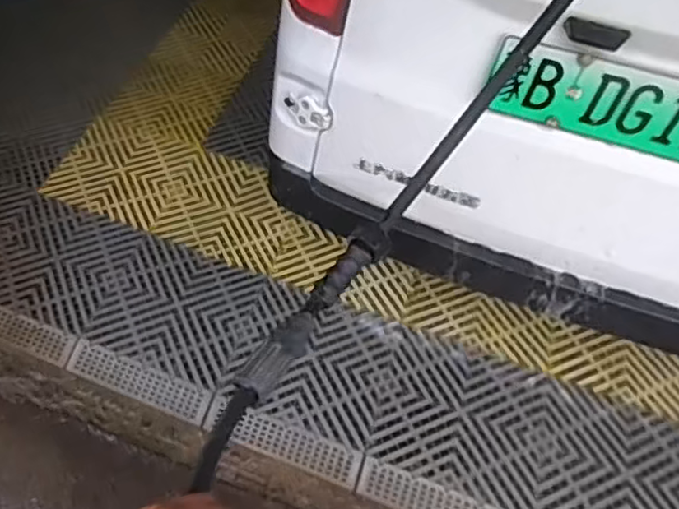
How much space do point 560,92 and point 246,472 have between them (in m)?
1.037

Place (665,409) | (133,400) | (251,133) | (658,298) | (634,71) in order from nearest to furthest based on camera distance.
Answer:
(634,71) → (658,298) → (133,400) → (665,409) → (251,133)

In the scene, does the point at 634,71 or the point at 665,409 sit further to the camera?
the point at 665,409

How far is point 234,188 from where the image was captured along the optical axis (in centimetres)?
192.2

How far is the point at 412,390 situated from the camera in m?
1.625

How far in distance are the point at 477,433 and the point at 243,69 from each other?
138.1 cm

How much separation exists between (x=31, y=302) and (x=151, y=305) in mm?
341

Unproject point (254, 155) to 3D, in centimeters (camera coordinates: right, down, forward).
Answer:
(-27.9, -32.3, 197.8)

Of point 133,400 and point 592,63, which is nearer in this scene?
point 592,63

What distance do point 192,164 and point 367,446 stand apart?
1008 mm

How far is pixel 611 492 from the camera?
5.027ft

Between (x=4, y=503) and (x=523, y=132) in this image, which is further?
(x=4, y=503)

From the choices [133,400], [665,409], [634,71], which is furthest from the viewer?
[665,409]

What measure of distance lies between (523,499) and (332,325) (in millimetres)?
576

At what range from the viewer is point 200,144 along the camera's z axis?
1986mm

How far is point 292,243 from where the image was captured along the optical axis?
72.40 inches

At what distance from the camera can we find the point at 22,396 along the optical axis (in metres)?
1.494

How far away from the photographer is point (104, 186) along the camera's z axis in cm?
186.5

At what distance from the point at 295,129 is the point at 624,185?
581mm

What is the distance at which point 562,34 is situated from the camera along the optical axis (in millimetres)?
955

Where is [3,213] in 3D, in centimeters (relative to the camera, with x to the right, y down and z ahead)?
(-103.9, -12.5, 178.0)

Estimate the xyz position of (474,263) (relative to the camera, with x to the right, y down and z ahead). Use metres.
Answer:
(0.266, 0.015, 1.350)

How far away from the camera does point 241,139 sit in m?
1.999
